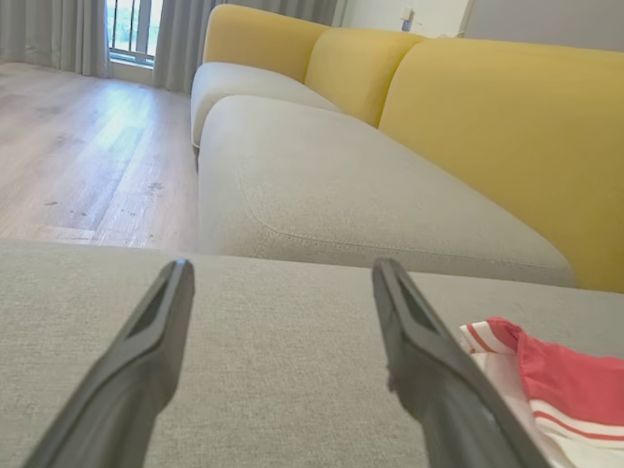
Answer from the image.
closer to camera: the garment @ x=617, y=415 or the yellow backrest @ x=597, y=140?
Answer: The garment
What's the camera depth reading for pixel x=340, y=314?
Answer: 345 mm
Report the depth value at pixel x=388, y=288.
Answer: 95 mm
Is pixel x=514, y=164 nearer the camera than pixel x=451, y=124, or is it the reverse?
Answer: Pixel x=514, y=164
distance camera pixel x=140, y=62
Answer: 3425 mm
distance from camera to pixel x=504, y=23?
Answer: 1599 mm
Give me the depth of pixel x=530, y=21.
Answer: 1478 mm
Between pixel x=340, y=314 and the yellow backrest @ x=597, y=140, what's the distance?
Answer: 688 mm
